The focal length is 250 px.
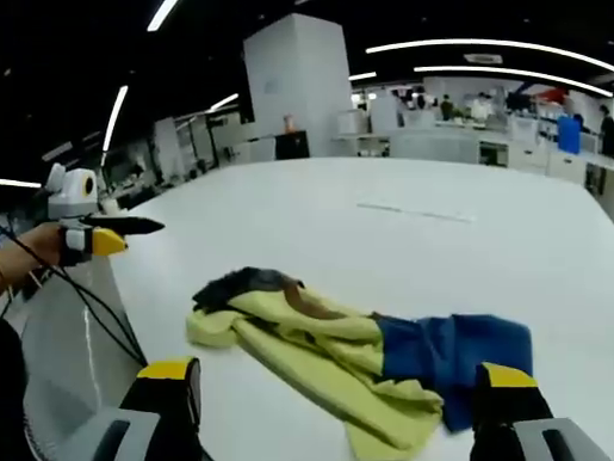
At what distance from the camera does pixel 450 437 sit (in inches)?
5.03

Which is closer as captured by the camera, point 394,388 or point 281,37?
point 394,388

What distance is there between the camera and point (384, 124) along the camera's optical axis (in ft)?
7.747

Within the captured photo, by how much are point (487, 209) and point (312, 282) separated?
1.475 feet

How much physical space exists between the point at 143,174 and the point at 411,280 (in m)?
5.830

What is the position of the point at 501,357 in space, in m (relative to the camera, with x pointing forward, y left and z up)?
(0.169, -0.187, -0.122)

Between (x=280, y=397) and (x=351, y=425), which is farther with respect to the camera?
(x=280, y=397)

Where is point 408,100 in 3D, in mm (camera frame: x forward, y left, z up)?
(4205, -1899, 2571)

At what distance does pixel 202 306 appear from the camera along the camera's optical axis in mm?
328

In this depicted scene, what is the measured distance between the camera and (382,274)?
359 millimetres

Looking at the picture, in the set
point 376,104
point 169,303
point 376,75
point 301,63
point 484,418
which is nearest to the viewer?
point 484,418

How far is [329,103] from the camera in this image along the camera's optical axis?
2.990 meters

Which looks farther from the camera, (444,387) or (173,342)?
(173,342)

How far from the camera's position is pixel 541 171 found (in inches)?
55.21

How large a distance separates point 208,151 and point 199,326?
6.084 metres

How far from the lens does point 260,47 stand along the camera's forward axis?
9.056 ft

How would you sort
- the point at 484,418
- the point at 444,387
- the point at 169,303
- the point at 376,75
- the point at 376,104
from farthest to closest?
the point at 376,75 → the point at 376,104 → the point at 169,303 → the point at 444,387 → the point at 484,418

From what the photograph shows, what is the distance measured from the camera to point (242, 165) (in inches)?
76.55

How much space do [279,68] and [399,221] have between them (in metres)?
3.105

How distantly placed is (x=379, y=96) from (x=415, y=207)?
87.04 inches

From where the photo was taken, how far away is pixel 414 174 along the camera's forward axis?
0.833 m

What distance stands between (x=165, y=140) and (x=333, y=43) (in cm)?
407.3

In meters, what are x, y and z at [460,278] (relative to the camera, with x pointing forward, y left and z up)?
(0.307, -0.216, -0.066)
